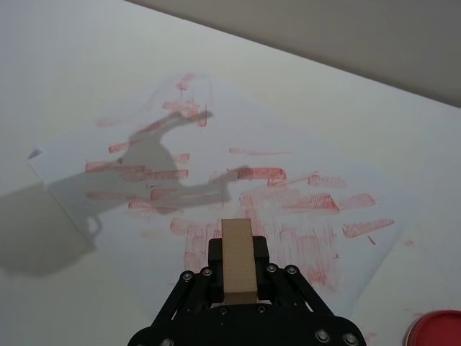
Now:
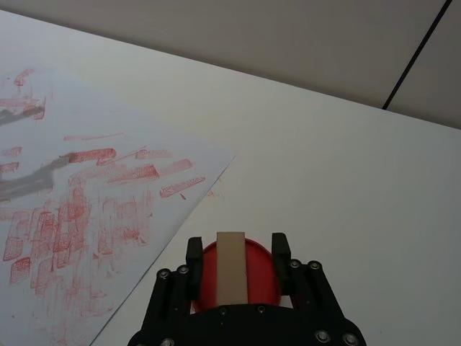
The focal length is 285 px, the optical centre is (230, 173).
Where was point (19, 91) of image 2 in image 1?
[181, 95]
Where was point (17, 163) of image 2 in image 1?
[186, 171]
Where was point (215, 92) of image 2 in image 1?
[390, 117]
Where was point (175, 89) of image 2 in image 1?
[342, 108]
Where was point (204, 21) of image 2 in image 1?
[388, 36]
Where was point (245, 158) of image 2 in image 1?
[442, 203]
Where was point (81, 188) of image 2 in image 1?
[253, 210]
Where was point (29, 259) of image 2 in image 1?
hidden
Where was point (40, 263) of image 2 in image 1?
hidden
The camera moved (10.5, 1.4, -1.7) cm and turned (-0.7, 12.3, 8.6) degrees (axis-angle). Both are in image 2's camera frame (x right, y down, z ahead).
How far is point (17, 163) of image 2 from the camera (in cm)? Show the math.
In image 1: (186, 171)
Lens distortion: small
Corrected for the turn = (186, 171) rotated by (0.7, -12.3, -8.6) degrees = (120, 179)
Shift in x = 120 - 17 = 103 px
Pixels from centre = 120 - 230 = -110 px
Depth = (focal length × move right - pixels from centre × move ahead) / shift = (285 × 10.5 - (-110) × (-1.7)) / 103 = (2992.5 - 187) / 103 = 2805.5 / 103 = 27.2 cm
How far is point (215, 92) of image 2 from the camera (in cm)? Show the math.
In image 1: (390, 117)
Lens distortion: small
Corrected for the turn = (390, 117) rotated by (0.7, -12.3, -8.6) degrees = (308, 101)
Shift in x = 308 - 215 = 93 px
Pixels from centre = 308 - 230 = 78 px
Depth = (focal length × move right - pixels from centre × move ahead) / shift = (285 × 10.5 - 78 × (-1.7)) / 93 = (2992.5 - (-132.6)) / 93 = 3125.1 / 93 = 33.6 cm
